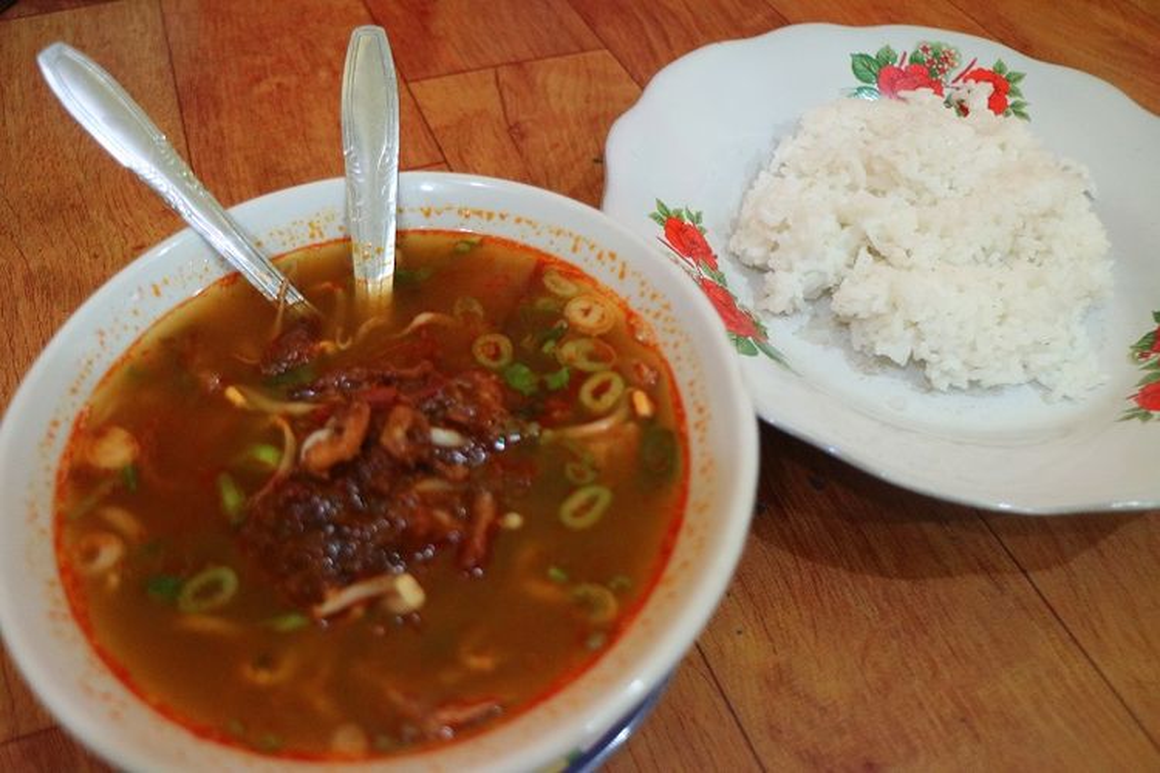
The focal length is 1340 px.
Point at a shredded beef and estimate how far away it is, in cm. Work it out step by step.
Pixel: (385, 481)
Edge pixels: (259, 565), (503, 404)
Size in the image = sqrt((503 - 259)^2 + (565 - 404)^2) = 292 px
Actual size: about 6.8 cm
Distance = focal length * actual size / size in the image = 1340 * 6.8 / 292 = 31.2 cm
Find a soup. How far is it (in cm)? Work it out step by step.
Pixel: (371, 501)
Edge pixels: (70, 589), (678, 408)
Size in the image = sqrt((678 - 70)^2 + (589 - 408)^2) = 634 px
Actual size: about 14.9 cm
Distance = focal length * actual size / size in the image = 1340 * 14.9 / 634 = 31.5 cm
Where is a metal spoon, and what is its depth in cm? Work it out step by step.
Pixel: (370, 163)
Edge pixels: (370, 27), (373, 314)
Size in the image = sqrt((373 - 370)^2 + (314 - 27)^2) = 287 px
Actual size: about 8.0 cm
Distance = focal length * actual size / size in the image = 1340 * 8.0 / 287 = 37.4 cm
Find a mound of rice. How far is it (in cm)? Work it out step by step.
Pixel: (933, 240)
Edge pixels: (763, 172), (1091, 305)
Size in the image = sqrt((1091 - 763)^2 + (305 - 172)^2) = 354 px
Actual size: about 11.6 cm
Distance = focal length * actual size / size in the image = 1340 * 11.6 / 354 = 43.9 cm
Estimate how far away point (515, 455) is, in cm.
32.8
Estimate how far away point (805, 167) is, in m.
0.454
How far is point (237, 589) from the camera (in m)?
0.303
